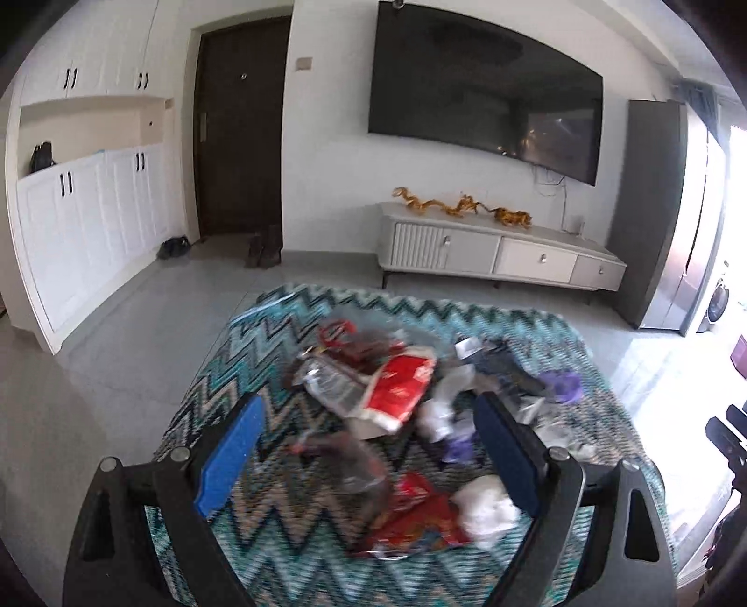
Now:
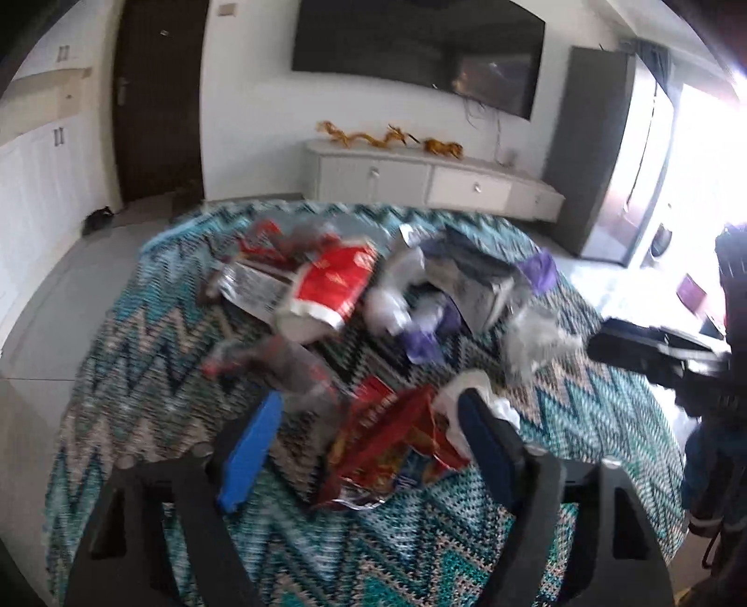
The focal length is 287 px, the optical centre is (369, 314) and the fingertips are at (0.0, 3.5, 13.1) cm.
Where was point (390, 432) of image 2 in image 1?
[417, 515]
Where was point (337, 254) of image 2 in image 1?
[402, 366]
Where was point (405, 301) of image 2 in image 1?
[453, 410]
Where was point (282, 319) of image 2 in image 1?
[353, 420]
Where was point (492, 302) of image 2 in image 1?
[521, 418]
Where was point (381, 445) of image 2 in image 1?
[409, 522]
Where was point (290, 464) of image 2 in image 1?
[345, 523]
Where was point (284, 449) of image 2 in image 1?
[342, 512]
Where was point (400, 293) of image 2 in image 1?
[449, 403]
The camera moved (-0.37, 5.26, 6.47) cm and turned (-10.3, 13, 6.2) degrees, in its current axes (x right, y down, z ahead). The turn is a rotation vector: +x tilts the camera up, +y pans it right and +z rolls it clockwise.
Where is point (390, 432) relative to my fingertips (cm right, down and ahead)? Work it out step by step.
Match in image 1: (417, 515)
Lens distortion: too large to triangulate
Estimated depth ≈ 11.8 cm
Right of the camera ≈ 0.9 cm
Down from the camera ≈ 5.2 cm
From the fingertips = (right, down, depth) - fingertips = (0.9, 5.2, 11.8) - (0.0, 3.5, 13.1) = (0.9, 1.7, -1.3) cm
Between the fingers? maybe
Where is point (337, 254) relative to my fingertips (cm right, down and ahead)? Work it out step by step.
Match in image 1: (402, 366)
Lens distortion: small
Corrected for the turn = (402, 366) rotated by (10.3, -13, -6.2) degrees = (339, 313)
Disparity in y = 313 - 254 = 59 px
Pixels from centre = 313 - 314 = -1 px
Depth = (focal length × move down - pixels from centre × move ahead) / disparity = (287 × 5.26 - (-1) × 6.47) / 59 = (1509.62 - (-6.47)) / 59 = 1516.09 / 59 = 25.7 cm
Right of the camera = (x - centre x) × depth / focal length = (337 - 369) × 25.7 / 287 = -2.9 cm
Down from the camera = (y - centre y) × depth / focal length = (254 - 314) × 25.7 / 287 = -5.4 cm
From the fingertips = (right, down, depth) - fingertips = (-2.9, -5.4, 25.7) - (0.0, 3.5, 13.1) = (-2.9, -8.9, 12.6) cm
Between the fingers? no
